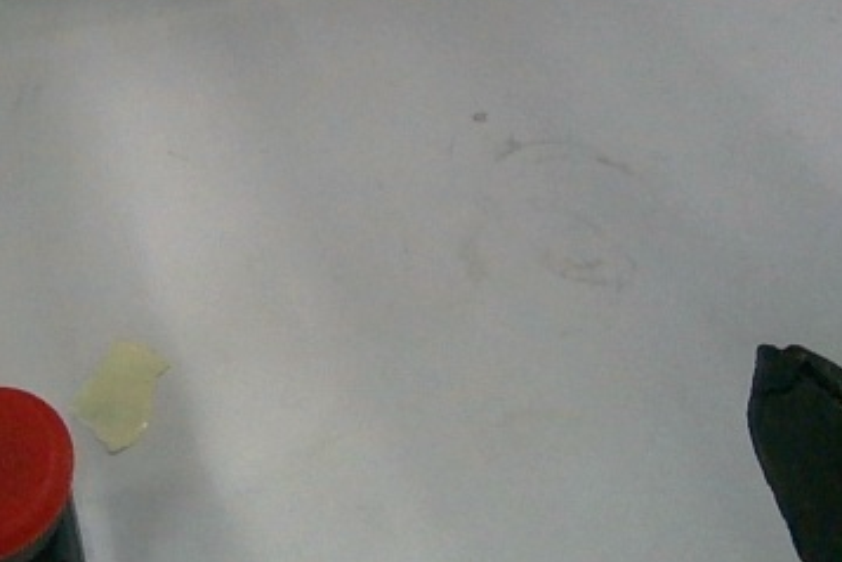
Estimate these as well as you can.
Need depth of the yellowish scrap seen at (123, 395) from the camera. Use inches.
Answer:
11.4in
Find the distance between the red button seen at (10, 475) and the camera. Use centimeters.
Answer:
19.8cm
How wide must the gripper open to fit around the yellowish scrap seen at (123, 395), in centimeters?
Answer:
2.3cm
